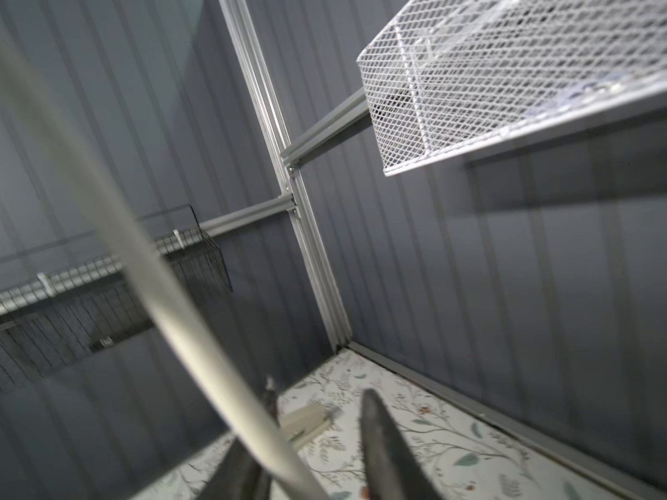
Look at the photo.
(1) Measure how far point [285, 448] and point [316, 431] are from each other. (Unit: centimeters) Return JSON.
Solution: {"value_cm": 47.1}
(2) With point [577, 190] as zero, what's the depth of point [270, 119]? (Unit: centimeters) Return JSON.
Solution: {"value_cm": 39.3}
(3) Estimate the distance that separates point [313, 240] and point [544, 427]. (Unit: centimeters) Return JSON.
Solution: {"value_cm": 52.2}
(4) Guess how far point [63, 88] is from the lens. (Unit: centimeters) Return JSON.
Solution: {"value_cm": 47.5}
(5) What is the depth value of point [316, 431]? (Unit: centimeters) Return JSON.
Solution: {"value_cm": 47.4}
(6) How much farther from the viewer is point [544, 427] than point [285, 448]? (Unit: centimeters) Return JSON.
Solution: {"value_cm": 31.1}
